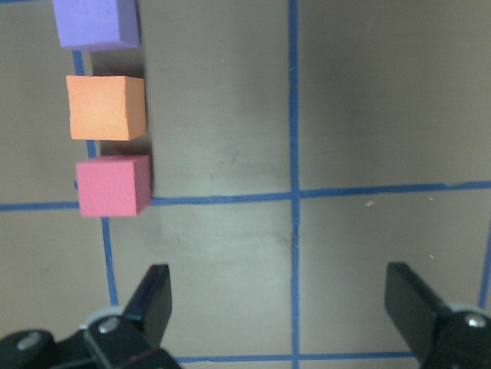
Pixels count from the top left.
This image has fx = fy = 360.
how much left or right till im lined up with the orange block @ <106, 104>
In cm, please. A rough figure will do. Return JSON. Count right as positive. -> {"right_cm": -16}
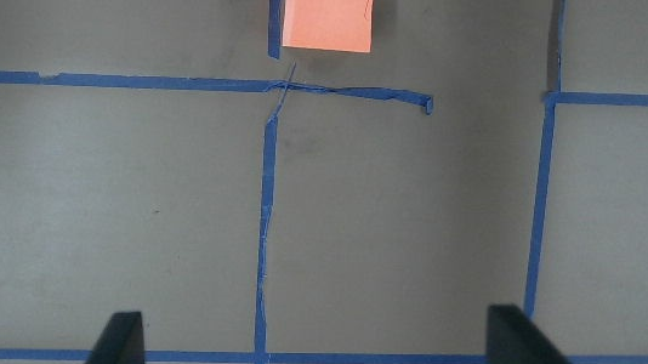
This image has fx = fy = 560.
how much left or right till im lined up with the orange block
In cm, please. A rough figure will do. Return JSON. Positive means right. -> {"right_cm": 3}
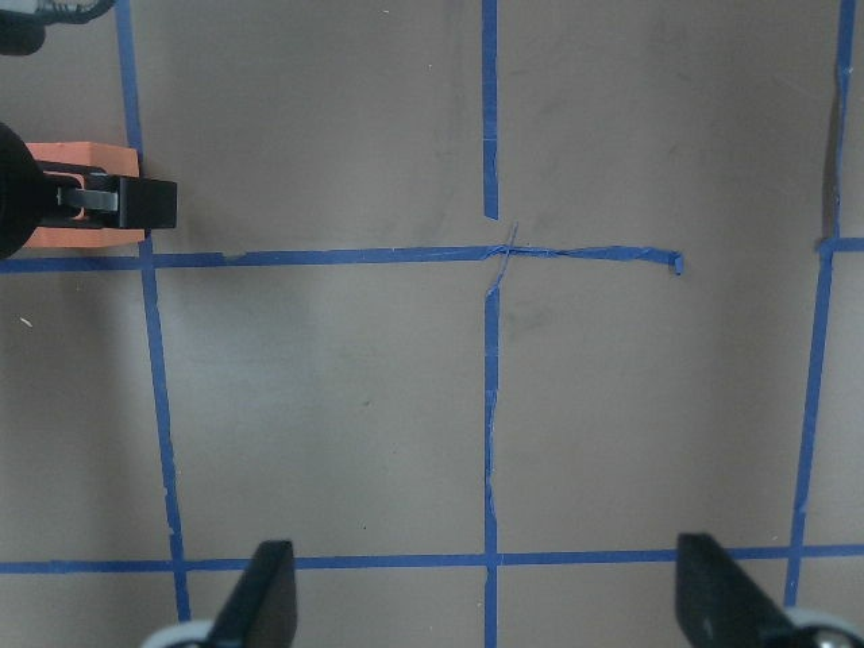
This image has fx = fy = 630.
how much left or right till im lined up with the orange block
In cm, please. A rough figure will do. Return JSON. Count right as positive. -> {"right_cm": -22}
